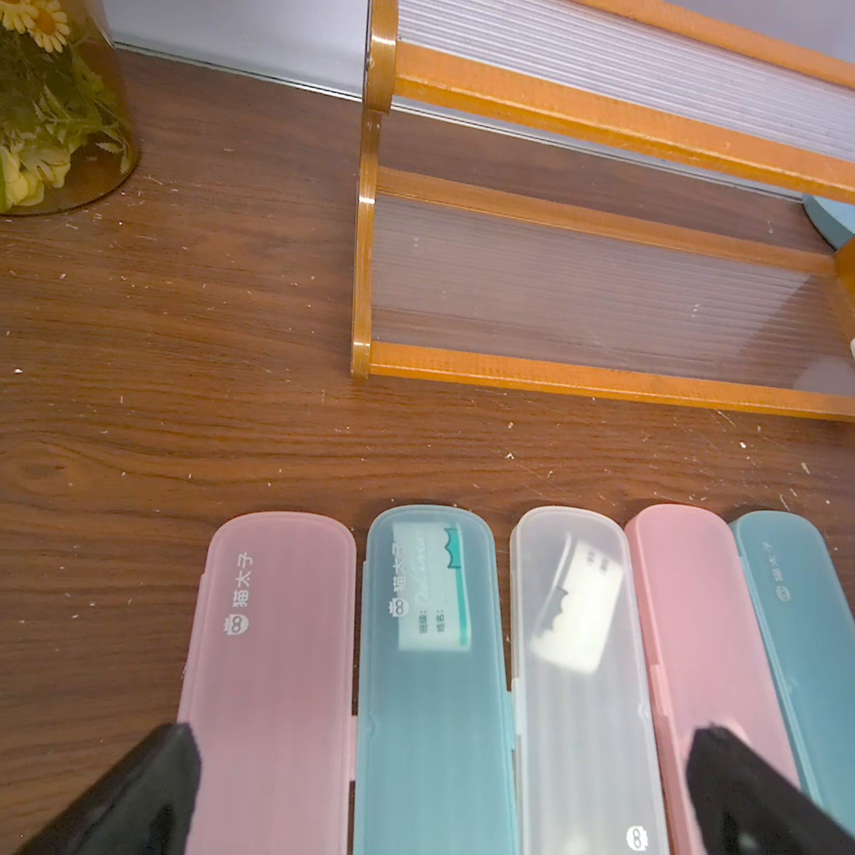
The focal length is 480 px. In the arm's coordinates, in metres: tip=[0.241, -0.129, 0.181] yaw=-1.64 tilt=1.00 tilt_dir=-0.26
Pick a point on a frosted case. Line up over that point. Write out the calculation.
Frosted case: pixel (582, 705)
Where the gripper would land: (368, 744)
Offset right in the picture ≈ 0.112 m
Offset up in the picture ≈ 0.017 m
Picture right, in the arm's axes = (cos(yaw), sin(yaw)) = (cos(-1.64), sin(-1.64)) = (-0.069, -0.998)
Picture up, in the arm's axes = (-sin(yaw), cos(yaw)) = (0.998, -0.069)
Move = offset right × picture right + offset up × picture up = 0.112 × (-0.069, -0.998) + 0.017 × (0.998, -0.069) = (0.009, -0.113) m
Target = tip + move = (0.241, -0.129) + (0.009, -0.113) = (0.250, -0.242) m
Length of the move = √(0.009² + (-0.113)²) = 0.113 m
Lined up already (within 0.02 m)? 0.113 ≥ 0.02, so no
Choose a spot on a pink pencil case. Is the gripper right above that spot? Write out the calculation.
Pink pencil case: pixel (268, 663)
Where the gripper would land: (368, 744)
Offset right in the picture ≈ -0.049 m
Offset up in the picture ≈ 0.032 m
Picture right, in the arm's axes = (cos(yaw), sin(yaw)) = (cos(-1.64), sin(-1.64)) = (-0.069, -0.998)
Picture up, in the arm's axes = (-sin(yaw), cos(yaw)) = (0.998, -0.069)
Move = offset right × picture right + offset up × picture up = -0.049 × (-0.069, -0.998) + 0.032 × (0.998, -0.069) = (0.035, 0.047) m
Target = tip + move = (0.241, -0.129) + (0.035, 0.047) = (0.276, -0.082) m
Length of the move = √(0.035² + 0.047²) = 0.059 m
Lined up (within 0.02 m)? 0.059 ≥ 0.02, so no
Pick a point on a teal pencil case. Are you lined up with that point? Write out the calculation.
Teal pencil case: pixel (435, 719)
Where the gripper would land: (368, 744)
Offset right in the picture ≈ 0.031 m
Offset up in the picture ≈ 0.010 m
Picture right, in the arm's axes = (cos(yaw), sin(yaw)) = (cos(-1.64), sin(-1.64)) = (-0.069, -0.998)
Picture up, in the arm's axes = (-sin(yaw), cos(yaw)) = (0.998, -0.069)
Move = offset right × picture right + offset up × picture up = 0.031 × (-0.069, -0.998) + 0.010 × (0.998, -0.069) = (0.008, -0.032) m
Target = tip + move = (0.241, -0.129) + (0.008, -0.032) = (0.249, -0.161) m
Length of the move = √(0.008² + (-0.032)²) = 0.033 m
Lined up (within 0.02 m)? 0.033 ≥ 0.02, so no
